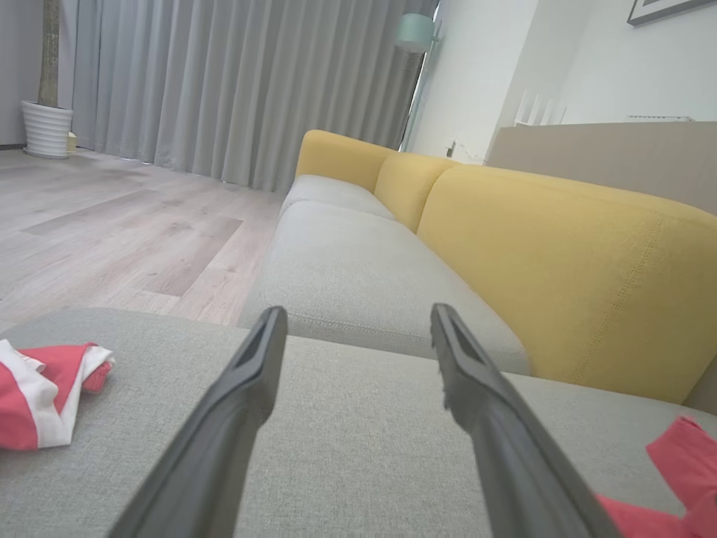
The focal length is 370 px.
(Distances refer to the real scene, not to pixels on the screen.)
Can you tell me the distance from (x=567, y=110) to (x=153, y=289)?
1982 millimetres

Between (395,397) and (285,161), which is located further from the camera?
(285,161)

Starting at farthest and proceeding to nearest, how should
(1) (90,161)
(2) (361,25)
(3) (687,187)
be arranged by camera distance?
1. (2) (361,25)
2. (1) (90,161)
3. (3) (687,187)

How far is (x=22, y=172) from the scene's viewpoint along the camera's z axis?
217.4 cm

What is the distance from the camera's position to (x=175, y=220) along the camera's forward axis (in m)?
2.024

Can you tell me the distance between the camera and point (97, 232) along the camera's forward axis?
1591mm

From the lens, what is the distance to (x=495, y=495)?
0.063m

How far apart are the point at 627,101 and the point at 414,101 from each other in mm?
2435

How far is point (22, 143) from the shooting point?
2.687 meters

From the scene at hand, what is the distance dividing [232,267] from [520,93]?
1604mm

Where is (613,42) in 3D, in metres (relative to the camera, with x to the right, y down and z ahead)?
(1.093, -0.971, 1.560)

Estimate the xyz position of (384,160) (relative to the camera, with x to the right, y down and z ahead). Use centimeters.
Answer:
(19.6, -82.4, 281.6)

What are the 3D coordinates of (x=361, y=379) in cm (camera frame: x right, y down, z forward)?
(0.4, 12.5, 40.5)

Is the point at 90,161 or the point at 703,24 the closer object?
the point at 703,24

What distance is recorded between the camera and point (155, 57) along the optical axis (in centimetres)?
323.4

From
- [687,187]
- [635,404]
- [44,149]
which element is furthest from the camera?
[44,149]

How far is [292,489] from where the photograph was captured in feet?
0.824

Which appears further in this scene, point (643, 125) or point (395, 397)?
point (643, 125)

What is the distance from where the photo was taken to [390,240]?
1.164 m

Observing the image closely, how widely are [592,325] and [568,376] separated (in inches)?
4.37

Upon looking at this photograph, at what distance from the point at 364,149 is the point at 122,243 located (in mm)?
1843

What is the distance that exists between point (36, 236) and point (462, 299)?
162.0 centimetres

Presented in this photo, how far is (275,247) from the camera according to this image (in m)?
0.944
